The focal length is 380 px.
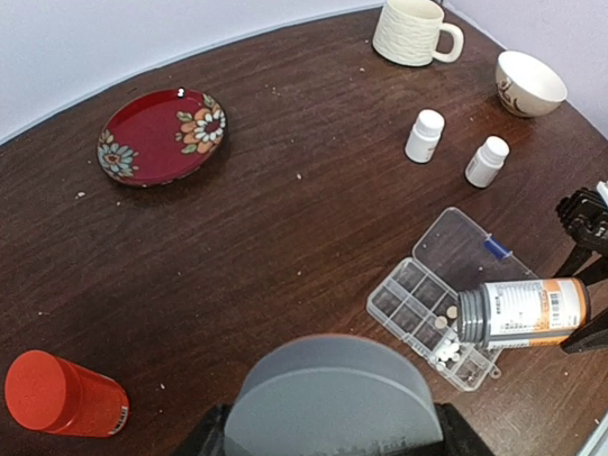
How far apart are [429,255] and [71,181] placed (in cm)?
41.3

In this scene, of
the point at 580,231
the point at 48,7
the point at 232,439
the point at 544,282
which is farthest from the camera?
the point at 48,7

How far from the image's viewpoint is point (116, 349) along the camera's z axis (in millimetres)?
301

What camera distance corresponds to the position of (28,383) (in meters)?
0.183

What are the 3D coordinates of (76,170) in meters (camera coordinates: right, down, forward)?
(-0.276, -0.070, 0.401)

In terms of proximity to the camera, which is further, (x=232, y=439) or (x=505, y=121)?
(x=505, y=121)

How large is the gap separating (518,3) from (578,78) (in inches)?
7.52

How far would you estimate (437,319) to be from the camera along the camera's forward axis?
1.052 ft

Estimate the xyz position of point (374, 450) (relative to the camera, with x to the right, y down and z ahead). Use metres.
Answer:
(0.015, 0.049, 0.072)

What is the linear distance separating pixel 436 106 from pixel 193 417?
1.557ft

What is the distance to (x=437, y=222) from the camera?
0.355 metres

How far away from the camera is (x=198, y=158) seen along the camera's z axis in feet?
1.324

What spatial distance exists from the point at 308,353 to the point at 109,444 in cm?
29.0

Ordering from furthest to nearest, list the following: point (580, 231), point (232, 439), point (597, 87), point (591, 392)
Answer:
point (597, 87) → point (591, 392) → point (580, 231) → point (232, 439)

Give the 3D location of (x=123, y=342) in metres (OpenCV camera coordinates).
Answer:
(-0.164, 0.102, 0.305)

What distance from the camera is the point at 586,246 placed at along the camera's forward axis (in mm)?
179

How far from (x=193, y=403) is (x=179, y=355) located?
44mm

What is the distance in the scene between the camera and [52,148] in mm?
419

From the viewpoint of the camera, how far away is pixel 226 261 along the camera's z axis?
13.85 inches

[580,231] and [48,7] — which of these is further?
[48,7]

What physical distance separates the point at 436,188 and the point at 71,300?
1.335 ft

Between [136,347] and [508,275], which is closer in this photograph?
[136,347]

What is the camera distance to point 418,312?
0.324 metres
